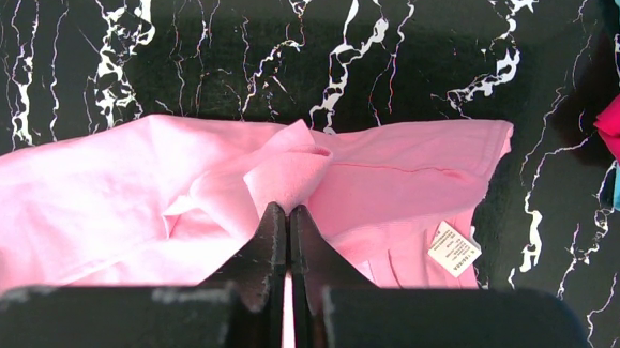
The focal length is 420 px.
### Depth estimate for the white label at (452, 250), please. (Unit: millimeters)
It's roughly 353 mm from the lens.

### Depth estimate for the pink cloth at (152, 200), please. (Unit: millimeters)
It's roughly 408 mm from the lens.

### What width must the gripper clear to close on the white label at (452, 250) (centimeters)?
It measures about 4.0 cm.

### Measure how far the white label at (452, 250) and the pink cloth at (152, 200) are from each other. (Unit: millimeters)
Just about 279 mm.

